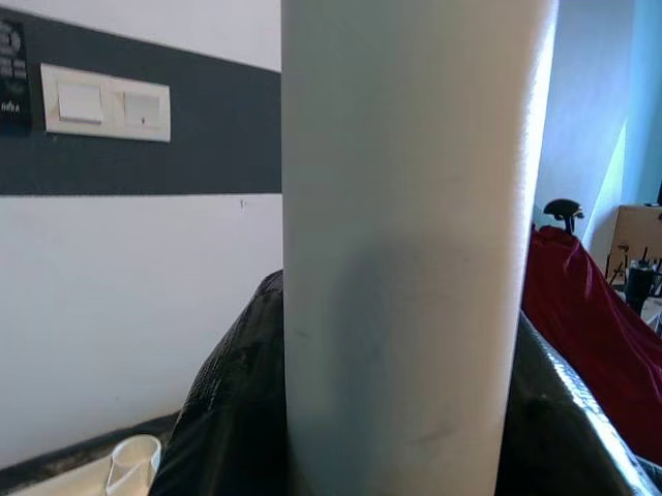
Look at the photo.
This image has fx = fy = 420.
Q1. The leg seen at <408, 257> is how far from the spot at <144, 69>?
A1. The distance is about 64.1 centimetres.

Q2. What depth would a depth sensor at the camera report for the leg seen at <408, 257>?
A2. About 5.8 centimetres from the camera.

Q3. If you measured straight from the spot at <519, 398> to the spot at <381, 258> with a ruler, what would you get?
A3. It comes to 3.0 centimetres.

